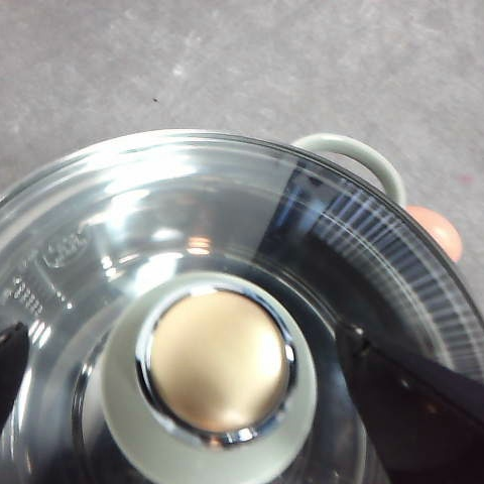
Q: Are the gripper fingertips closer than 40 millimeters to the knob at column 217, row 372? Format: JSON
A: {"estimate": true}
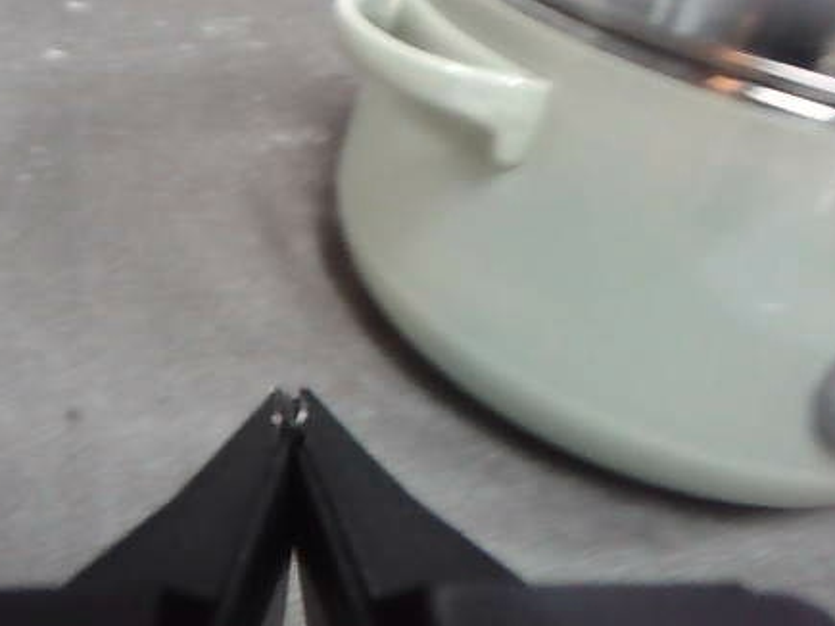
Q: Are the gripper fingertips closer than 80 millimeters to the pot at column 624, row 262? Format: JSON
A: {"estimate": false}
